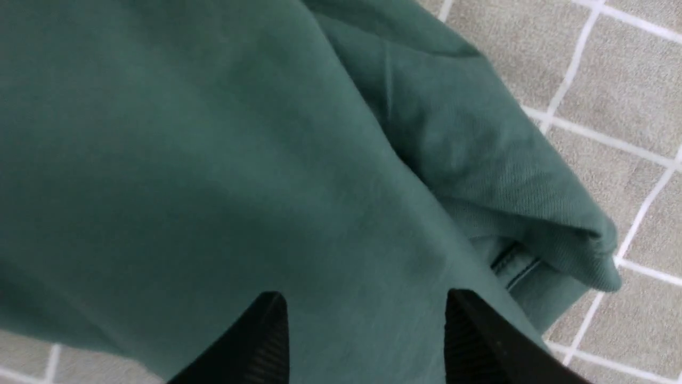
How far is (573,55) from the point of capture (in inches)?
6.34

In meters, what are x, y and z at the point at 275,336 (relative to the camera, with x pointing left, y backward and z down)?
(0.016, -0.101, 0.028)

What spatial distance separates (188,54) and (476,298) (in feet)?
0.364

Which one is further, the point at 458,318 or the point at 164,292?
the point at 164,292

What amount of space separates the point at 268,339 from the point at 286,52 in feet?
0.291

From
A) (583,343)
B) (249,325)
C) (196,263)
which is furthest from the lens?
(583,343)

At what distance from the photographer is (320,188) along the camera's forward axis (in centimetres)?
15.7

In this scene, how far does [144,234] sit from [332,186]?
2.55 inches

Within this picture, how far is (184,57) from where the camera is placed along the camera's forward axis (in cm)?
15.0

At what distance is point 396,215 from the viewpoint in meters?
0.159

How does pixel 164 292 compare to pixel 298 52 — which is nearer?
pixel 298 52

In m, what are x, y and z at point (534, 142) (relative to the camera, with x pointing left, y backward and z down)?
(-0.054, -0.143, -0.017)

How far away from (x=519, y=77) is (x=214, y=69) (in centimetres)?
10.0

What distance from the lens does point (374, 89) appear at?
0.502 feet

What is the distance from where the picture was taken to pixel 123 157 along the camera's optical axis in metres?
0.155

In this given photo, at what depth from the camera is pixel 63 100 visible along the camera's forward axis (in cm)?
15.1

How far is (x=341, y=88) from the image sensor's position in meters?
0.149

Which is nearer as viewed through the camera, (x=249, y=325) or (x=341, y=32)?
(x=249, y=325)

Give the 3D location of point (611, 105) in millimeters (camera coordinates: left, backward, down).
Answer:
(-88, -165, -32)

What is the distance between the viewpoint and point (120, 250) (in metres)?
0.162

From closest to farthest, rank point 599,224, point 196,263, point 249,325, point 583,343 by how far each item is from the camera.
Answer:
1. point 249,325
2. point 599,224
3. point 196,263
4. point 583,343

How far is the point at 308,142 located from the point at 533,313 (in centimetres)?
10.3
